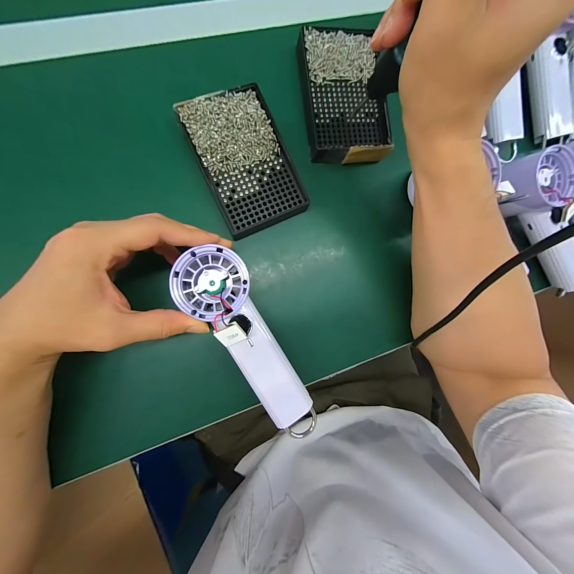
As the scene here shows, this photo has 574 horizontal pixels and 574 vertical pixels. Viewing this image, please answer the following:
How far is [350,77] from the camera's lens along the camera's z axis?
27.3 centimetres

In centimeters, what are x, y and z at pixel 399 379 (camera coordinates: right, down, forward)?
(19.3, 16.0, 42.3)

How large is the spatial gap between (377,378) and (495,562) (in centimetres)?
26.5

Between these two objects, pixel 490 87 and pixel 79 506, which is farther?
pixel 79 506

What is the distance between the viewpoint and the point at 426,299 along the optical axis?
9.54 inches

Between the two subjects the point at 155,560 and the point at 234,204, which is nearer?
the point at 234,204

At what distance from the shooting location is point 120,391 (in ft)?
0.77

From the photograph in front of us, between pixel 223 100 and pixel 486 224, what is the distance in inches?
10.20

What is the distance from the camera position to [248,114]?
24.7 cm

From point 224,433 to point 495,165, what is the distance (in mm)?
494

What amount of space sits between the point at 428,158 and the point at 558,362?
1391 millimetres

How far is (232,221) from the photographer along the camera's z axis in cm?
24.8

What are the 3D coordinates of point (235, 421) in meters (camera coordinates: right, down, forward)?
(-0.082, 0.214, 0.390)

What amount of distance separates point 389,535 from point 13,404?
30.7cm

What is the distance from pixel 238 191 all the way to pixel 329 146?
113 mm

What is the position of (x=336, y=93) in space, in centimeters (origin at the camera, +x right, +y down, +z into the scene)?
(5.5, -21.5, 27.2)

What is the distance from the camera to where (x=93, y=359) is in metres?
0.22

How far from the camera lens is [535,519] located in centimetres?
16.1

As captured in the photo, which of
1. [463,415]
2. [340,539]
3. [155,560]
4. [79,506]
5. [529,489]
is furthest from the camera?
[155,560]

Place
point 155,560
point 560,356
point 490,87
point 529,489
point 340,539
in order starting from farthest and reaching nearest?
point 560,356 > point 155,560 > point 340,539 > point 529,489 > point 490,87

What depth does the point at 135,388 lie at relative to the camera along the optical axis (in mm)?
240

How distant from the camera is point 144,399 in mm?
245

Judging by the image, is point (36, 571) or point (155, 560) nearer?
point (36, 571)
